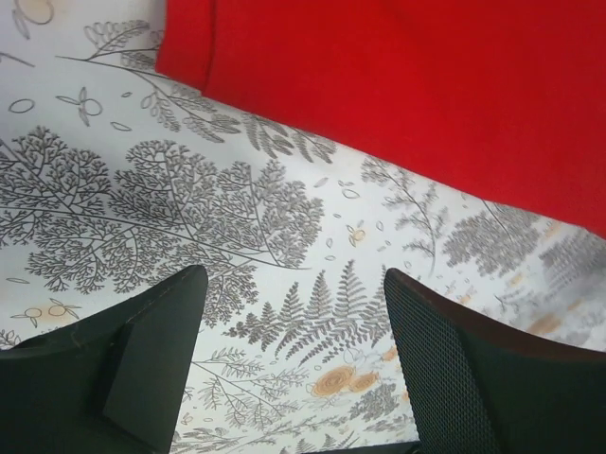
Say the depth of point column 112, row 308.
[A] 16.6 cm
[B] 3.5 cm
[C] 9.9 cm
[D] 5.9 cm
C
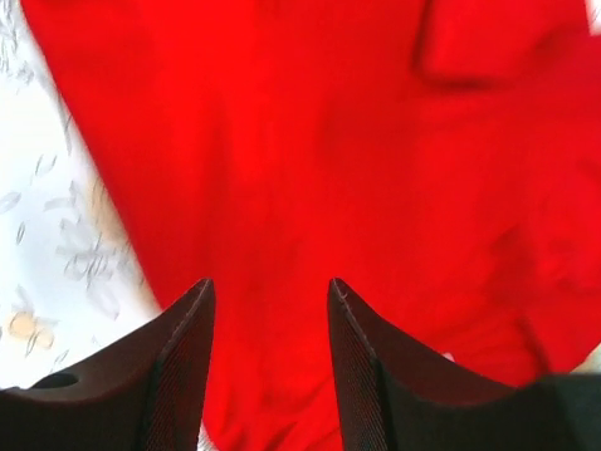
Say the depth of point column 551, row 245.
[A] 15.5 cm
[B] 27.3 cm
B
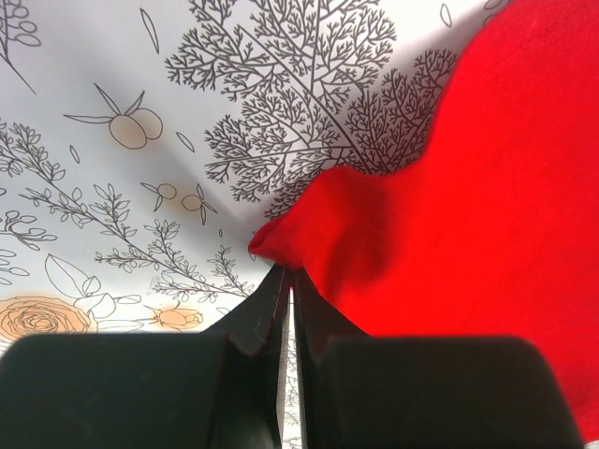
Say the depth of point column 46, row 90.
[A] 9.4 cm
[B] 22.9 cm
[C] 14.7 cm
A
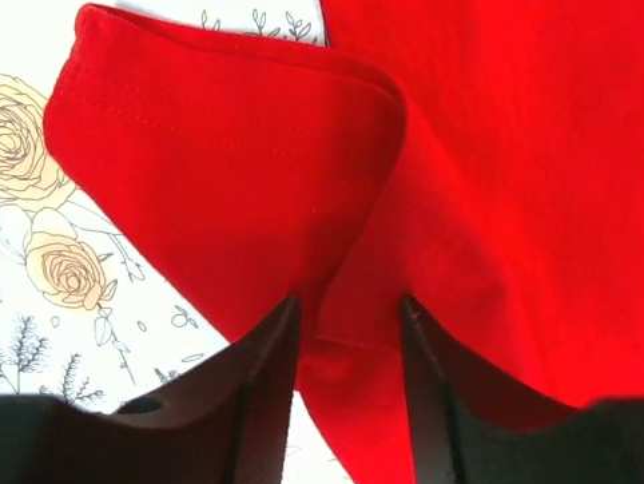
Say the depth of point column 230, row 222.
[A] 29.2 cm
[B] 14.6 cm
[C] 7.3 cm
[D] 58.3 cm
B
